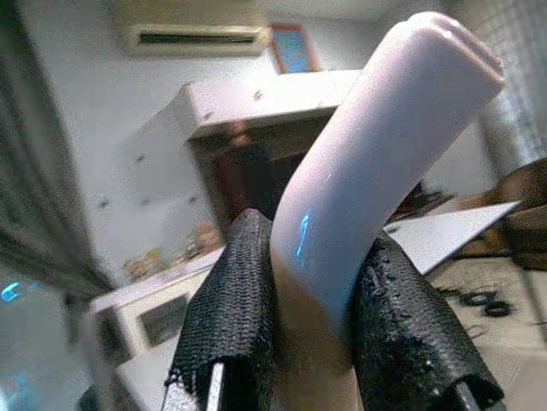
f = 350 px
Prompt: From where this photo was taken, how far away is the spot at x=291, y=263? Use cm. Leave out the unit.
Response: 6.9

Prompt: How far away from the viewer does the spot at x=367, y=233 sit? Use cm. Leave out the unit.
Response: 6.9

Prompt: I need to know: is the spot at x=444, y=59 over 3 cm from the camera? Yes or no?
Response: Yes

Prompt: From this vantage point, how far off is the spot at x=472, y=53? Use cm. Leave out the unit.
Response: 6.5

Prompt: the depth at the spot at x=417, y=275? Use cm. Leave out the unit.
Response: 6.6

